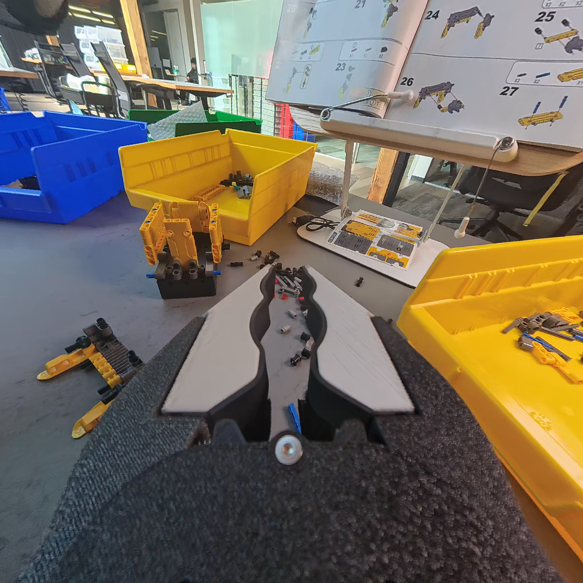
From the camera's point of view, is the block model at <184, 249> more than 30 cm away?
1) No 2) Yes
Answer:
1
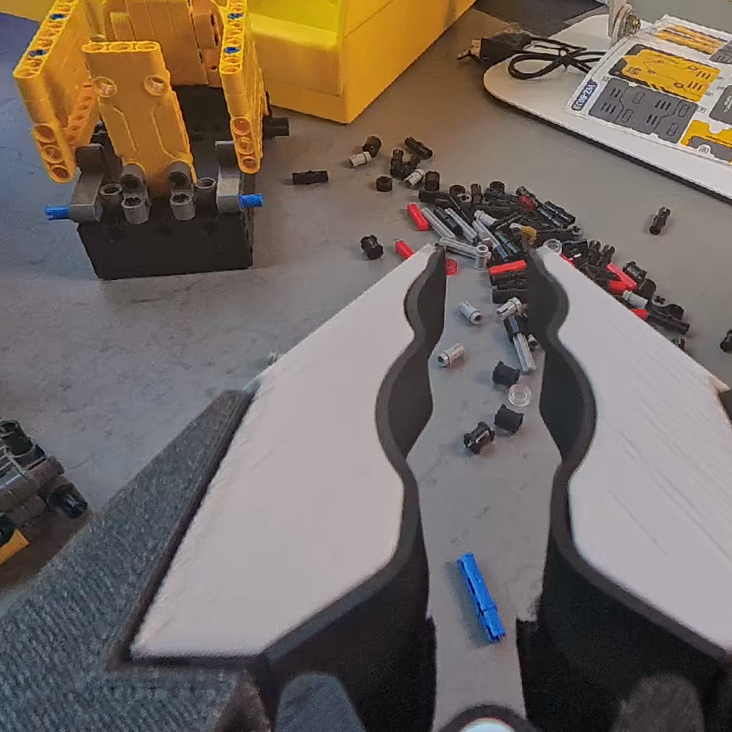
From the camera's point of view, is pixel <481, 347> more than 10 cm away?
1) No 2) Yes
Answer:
2
